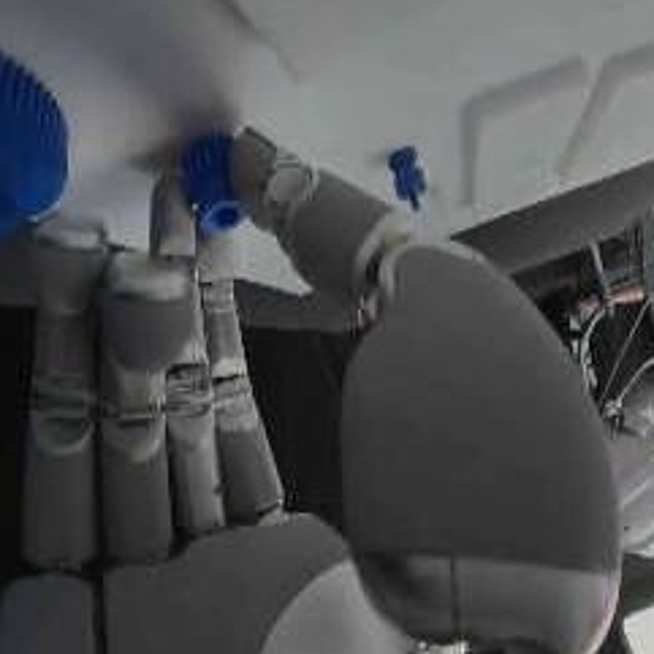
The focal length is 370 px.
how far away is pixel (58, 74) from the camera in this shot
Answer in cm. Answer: about 6.6 cm
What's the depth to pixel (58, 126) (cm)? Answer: about 7.2 cm
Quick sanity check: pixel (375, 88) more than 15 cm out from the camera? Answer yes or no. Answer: no
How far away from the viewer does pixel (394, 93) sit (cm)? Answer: about 11.4 cm
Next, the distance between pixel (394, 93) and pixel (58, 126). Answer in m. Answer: about 0.103 m
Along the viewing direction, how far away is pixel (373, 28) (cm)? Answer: about 8.5 cm
